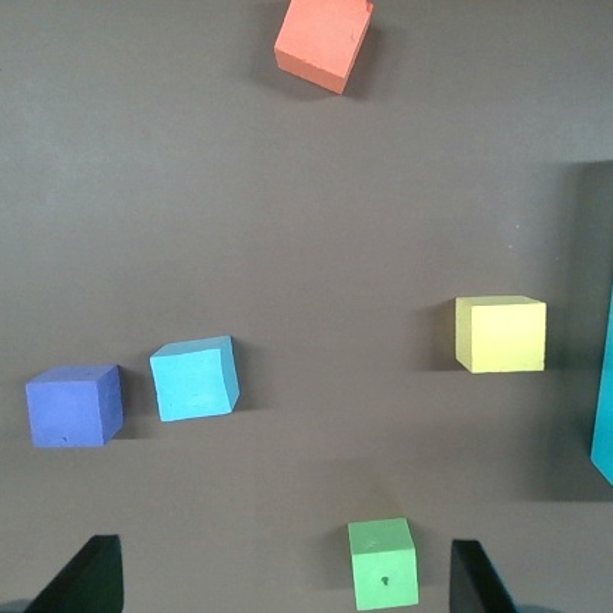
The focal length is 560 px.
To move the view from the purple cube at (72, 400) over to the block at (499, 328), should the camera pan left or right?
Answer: right
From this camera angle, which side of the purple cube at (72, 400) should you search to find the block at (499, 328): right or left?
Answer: right
